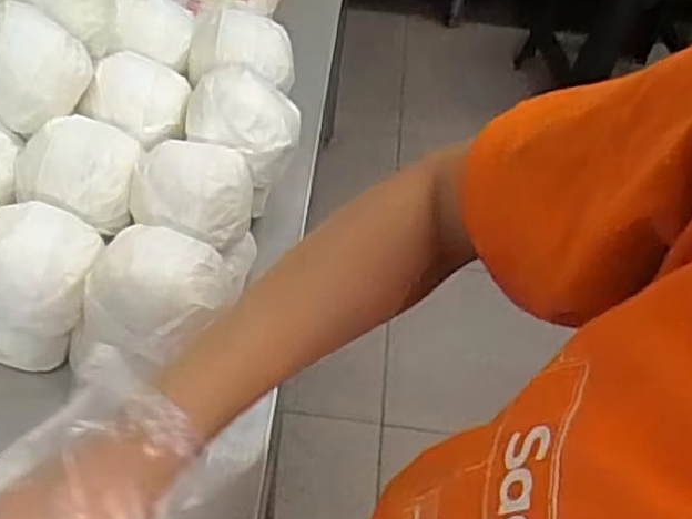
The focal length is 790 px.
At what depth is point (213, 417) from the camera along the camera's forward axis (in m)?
0.37

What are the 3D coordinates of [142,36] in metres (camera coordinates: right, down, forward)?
(-0.159, -0.175, 0.607)

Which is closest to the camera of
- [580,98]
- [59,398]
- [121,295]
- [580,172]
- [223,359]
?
[580,172]

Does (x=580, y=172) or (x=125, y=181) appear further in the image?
(x=125, y=181)

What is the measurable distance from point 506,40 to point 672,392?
1994 mm

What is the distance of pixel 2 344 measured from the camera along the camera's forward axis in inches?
19.83

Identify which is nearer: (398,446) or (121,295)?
(121,295)

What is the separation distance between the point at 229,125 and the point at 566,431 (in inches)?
14.51

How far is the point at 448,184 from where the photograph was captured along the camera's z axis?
411 millimetres

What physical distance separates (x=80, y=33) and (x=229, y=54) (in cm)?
11.1

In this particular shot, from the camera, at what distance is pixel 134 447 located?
13.53 inches

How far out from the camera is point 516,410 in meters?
0.28

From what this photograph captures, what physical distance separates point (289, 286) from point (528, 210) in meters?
0.13

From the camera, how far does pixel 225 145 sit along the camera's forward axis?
21.95 inches

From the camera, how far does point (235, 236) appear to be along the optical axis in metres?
0.53

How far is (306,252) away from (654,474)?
0.22 metres

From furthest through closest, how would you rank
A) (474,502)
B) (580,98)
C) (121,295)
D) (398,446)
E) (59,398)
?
1. (398,446)
2. (59,398)
3. (121,295)
4. (580,98)
5. (474,502)

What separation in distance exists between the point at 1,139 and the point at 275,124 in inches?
7.57

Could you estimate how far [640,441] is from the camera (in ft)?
0.77

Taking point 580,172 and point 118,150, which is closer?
point 580,172

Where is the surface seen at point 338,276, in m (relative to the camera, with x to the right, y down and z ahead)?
(-0.004, 0.009, 0.409)

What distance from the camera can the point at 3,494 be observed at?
33.4cm

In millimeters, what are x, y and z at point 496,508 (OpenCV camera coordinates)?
(49, 82, 261)
